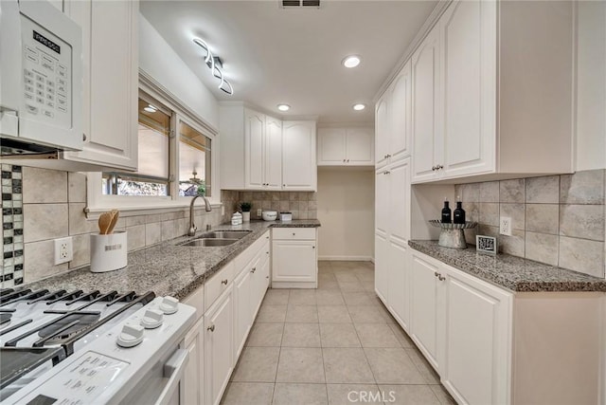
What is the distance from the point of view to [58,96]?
0.61 meters

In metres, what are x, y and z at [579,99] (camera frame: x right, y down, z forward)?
(1.31, -0.49, 1.06)

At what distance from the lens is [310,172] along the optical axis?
3.31 metres

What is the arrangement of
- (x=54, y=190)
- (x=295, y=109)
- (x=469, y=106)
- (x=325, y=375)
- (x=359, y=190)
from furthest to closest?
(x=359, y=190) > (x=295, y=109) > (x=325, y=375) > (x=469, y=106) > (x=54, y=190)

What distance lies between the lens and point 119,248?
1.04 metres

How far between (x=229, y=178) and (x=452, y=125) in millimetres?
2499

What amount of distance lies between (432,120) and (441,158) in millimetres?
301

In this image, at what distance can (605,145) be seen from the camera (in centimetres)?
97

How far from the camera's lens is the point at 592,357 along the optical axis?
95 centimetres

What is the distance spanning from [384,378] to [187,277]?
57.9 inches

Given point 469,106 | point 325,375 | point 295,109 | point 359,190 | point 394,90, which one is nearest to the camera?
point 469,106

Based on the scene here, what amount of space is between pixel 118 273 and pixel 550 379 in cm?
191

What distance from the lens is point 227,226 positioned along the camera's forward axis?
274 centimetres

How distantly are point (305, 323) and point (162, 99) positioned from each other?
2.33m

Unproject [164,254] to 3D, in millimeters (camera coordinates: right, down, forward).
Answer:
(-825, 310, 1328)

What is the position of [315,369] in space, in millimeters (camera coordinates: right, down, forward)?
(91, 1188, 1591)

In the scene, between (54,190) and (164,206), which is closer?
(54,190)

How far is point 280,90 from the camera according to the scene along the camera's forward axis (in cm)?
254

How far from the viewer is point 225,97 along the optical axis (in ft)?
9.05

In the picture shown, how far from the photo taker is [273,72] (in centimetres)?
217

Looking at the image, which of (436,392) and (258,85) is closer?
(436,392)

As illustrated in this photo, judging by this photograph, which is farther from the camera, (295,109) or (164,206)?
(295,109)

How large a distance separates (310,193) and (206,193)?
165 centimetres
